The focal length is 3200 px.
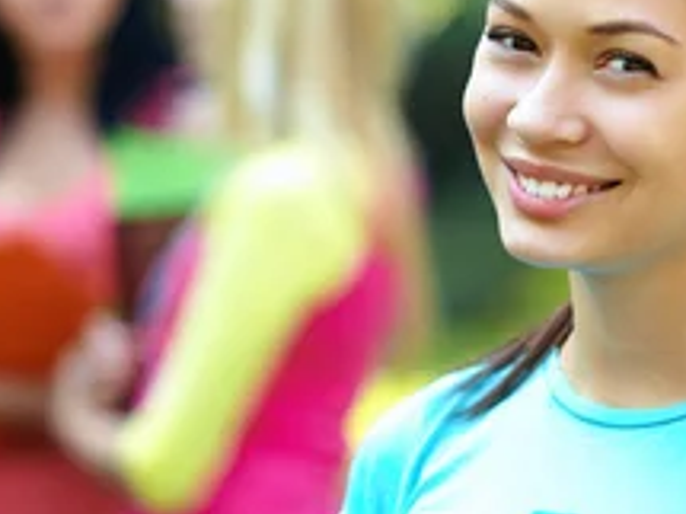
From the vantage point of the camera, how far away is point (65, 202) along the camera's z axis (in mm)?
4483

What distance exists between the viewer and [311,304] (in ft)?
12.7

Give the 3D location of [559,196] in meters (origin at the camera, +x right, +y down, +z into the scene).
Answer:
(0.14, -0.04, 2.05)

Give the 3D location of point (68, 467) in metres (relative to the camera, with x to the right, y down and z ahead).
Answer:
(-0.38, 0.29, 4.42)

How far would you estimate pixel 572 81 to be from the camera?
6.67 feet

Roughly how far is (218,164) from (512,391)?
184 cm

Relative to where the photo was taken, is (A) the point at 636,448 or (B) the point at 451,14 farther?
(B) the point at 451,14

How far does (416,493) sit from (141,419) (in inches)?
64.4

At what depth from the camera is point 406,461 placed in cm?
230

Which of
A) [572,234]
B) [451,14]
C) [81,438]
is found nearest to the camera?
[572,234]

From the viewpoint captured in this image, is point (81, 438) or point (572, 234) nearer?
point (572, 234)

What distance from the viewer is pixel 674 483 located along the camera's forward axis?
208cm

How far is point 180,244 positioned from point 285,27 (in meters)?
0.31

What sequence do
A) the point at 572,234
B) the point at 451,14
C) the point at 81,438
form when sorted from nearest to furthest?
the point at 572,234 → the point at 81,438 → the point at 451,14

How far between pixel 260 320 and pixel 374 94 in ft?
1.42

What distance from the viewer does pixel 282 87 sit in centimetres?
407

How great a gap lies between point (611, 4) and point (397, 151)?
2.15 metres

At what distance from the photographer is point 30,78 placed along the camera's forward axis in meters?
4.70

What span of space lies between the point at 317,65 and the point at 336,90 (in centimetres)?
5

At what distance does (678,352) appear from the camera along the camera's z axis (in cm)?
212

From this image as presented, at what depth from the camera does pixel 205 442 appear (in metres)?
3.88

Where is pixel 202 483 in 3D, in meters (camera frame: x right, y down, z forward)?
(-0.17, 0.28, 3.94)
